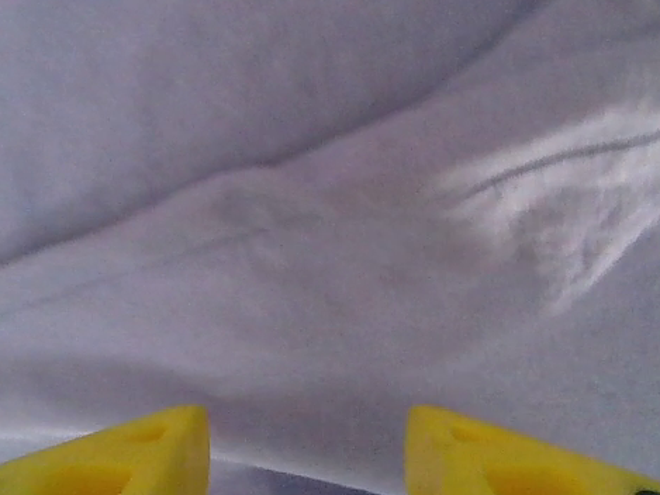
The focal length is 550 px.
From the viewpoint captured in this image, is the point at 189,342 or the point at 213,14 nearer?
the point at 213,14

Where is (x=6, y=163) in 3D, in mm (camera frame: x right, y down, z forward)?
(-78, -20, 128)

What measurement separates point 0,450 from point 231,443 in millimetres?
77

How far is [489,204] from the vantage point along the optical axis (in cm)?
12.2

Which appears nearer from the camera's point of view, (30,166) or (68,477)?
(68,477)

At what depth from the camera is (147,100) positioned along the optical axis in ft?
0.390

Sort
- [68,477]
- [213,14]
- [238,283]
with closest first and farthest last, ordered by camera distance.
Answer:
[68,477]
[213,14]
[238,283]

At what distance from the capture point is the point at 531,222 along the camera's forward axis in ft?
0.403

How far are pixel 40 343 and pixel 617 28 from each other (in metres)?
0.159

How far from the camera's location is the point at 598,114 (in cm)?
11.2

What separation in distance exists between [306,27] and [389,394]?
0.093 metres

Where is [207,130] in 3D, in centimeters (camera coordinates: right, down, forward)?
(-2.7, -2.6, 12.1)

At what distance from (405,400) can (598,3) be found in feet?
0.331

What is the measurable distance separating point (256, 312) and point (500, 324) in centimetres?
5.9

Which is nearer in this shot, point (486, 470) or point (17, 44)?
point (486, 470)

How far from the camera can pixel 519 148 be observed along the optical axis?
4.57 inches

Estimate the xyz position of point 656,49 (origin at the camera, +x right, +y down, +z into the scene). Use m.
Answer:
(0.063, -0.038, 0.106)

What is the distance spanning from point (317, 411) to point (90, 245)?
0.074m

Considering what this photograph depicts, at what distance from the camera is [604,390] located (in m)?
0.139

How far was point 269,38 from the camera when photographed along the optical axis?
11.1 centimetres

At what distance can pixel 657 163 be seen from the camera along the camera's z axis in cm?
11.5

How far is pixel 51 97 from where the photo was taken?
121 millimetres

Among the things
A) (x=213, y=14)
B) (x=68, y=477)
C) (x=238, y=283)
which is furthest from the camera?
(x=238, y=283)
